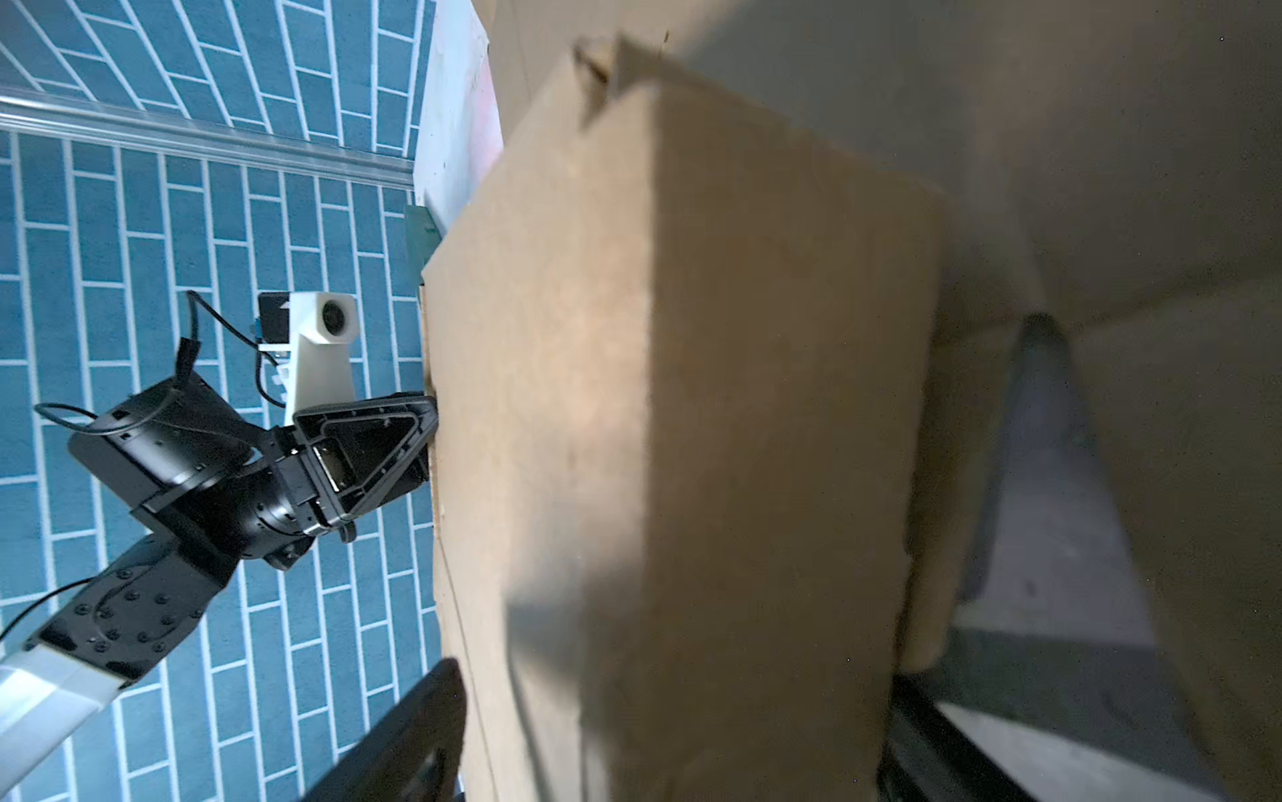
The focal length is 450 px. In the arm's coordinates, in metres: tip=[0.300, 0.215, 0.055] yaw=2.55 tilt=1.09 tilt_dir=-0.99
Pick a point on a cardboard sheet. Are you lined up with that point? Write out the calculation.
Cardboard sheet: at (683, 274)
Going straight down, the gripper lands at: (787, 622)
Error right in the picture ≈ 0.038 m, ignoring height (the point only appears left of the landing spot because of the viewpoint)
Error up in the picture ≈ 0.069 m
Picture right, in the arm's axes = (cos(yaw), sin(yaw)) = (cos(2.55), sin(2.55)) = (-0.830, 0.558)
Picture up, in the arm's axes = (-sin(yaw), cos(yaw)) = (-0.558, -0.830)
Move = error right * picture right + error up * picture up = 0.038 * (-0.830, 0.558) + 0.069 * (-0.558, -0.830) = (-0.070, -0.036) m
Target = tip + move = (0.300, 0.215) + (-0.070, -0.036) = (0.230, 0.179) m
Length of the move = sqrt((-0.070)^2 + (-0.036)^2) = 0.079 m
Lined up (within 0.02 m)? 0.079 >= 0.02, so no
